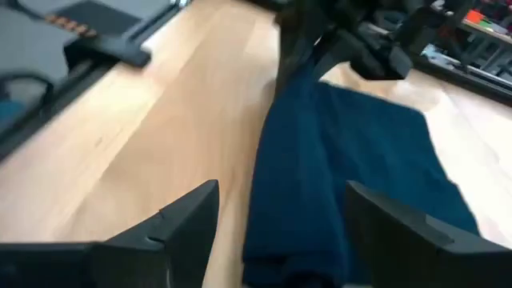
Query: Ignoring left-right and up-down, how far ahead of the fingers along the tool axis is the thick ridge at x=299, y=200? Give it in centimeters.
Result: Along the tool axis, the thick ridge at x=299, y=200 sits beyond the tool tip by 3.5 cm.
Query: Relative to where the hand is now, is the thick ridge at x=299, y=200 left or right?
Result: Measured against the claw, the thick ridge at x=299, y=200 lies right.
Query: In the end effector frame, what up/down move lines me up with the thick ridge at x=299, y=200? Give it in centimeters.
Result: The vertical component of the thick ridge at x=299, y=200's offset from the gripper axis, in the wrist image, is 2.8 cm down.
